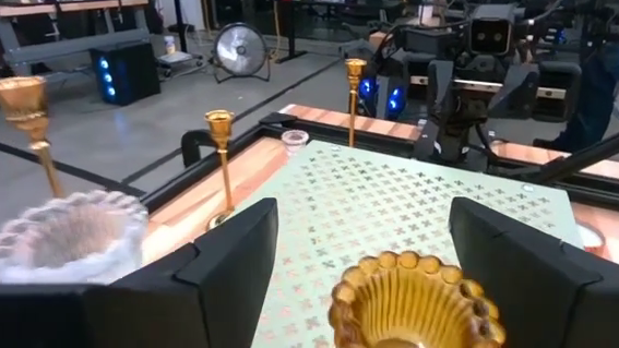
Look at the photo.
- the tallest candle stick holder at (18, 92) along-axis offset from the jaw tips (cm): 13
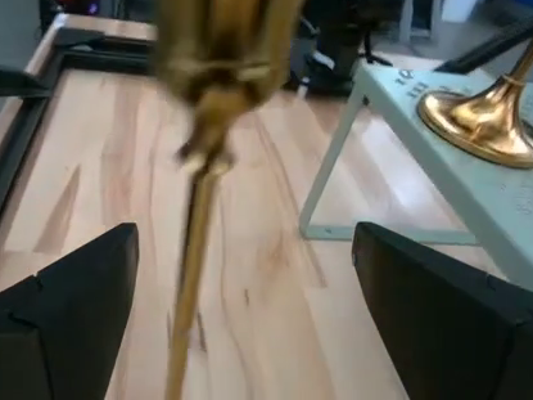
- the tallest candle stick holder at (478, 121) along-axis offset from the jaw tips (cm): 10
